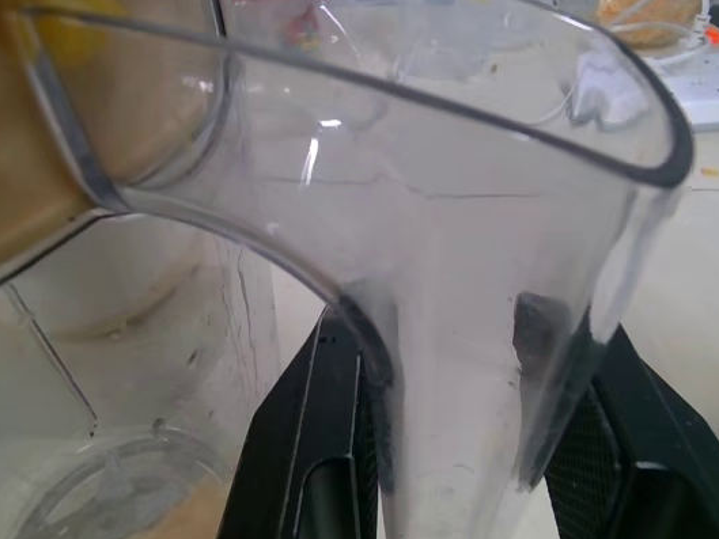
- sensor-to-surface at column 668, row 416 distance: 66 millimeters.
- the surface at column 718, row 471 camera distance: 60 millimeters.
- the surface at column 364, row 536 / the surface at column 605, row 420 distance: 34 millimeters.
- the surface at column 314, row 421/the surface at column 706, row 64 farther from lens: The surface at column 706, row 64.
- the surface at column 314, row 421 to the surface at column 668, row 416 dist: 44 millimeters.
- the surface at column 706, row 64 to the surface at column 718, row 471 straight line: 525 millimeters.
- the surface at column 364, row 536 depth (from camera): 71 millimeters.
